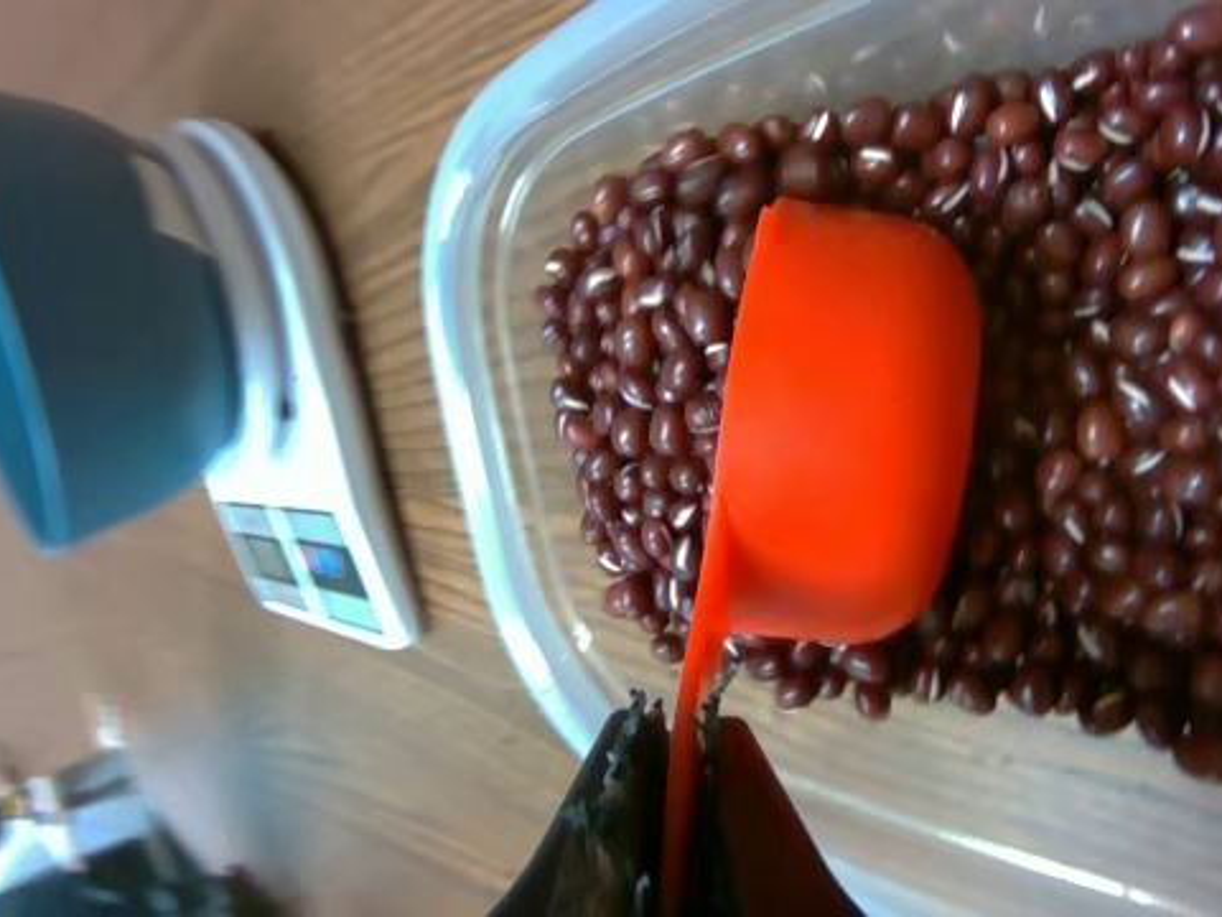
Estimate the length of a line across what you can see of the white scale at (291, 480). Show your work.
Actual span ~ 21.3 cm
Edges: (198, 120), (336, 631)
Apparent span = sqrt((336 - 198)**2 + (631 - 120)**2) = 529 px
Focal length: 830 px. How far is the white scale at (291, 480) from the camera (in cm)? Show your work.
Distance from the camera = focal length * actual span / apparent span = 830 * 21.3 / 529 = 33.4 cm
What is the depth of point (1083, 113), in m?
0.10
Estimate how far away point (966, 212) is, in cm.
10.8
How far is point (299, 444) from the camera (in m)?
0.32
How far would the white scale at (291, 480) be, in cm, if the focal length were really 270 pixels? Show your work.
Distance from the camera = focal length * actual span / apparent span = 270 * 21.3 / 529 = 10.9 cm
